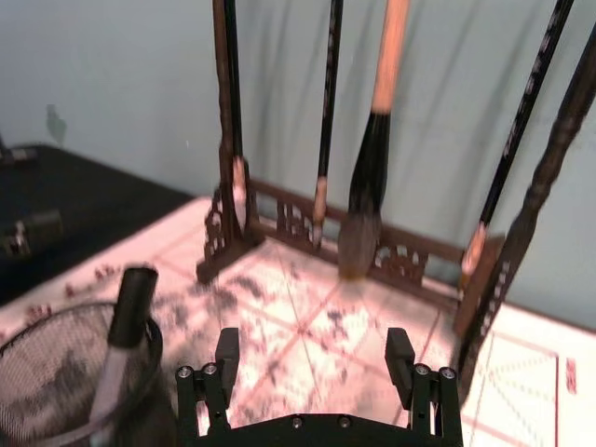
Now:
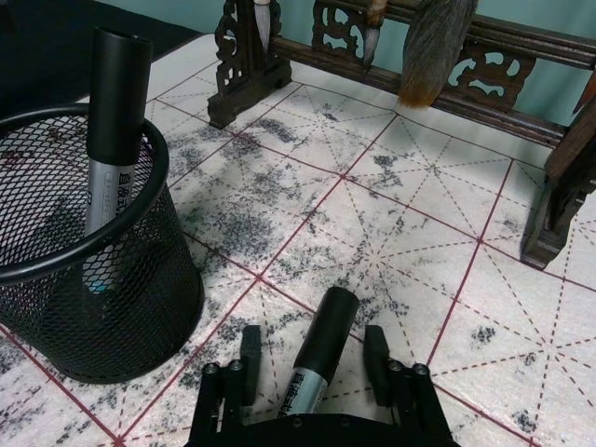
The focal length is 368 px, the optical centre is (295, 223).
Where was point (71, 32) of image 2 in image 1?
[91, 196]
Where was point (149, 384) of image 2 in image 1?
out of view
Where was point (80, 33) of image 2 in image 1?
[98, 197]
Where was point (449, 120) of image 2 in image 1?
hidden
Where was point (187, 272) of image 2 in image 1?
[168, 424]
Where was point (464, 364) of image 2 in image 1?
out of view
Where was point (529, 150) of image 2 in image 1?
hidden
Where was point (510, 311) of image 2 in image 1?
out of view
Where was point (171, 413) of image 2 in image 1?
out of view
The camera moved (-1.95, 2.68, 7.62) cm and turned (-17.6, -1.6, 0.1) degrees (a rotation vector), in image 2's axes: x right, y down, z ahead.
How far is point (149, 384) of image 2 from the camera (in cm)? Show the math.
Match in image 1: out of view, so can't triangulate
Depth by eye ~ 17.2 cm
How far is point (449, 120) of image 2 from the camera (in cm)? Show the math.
Match in image 1: hidden, so can't triangulate
Depth by eye ~ 31.5 cm
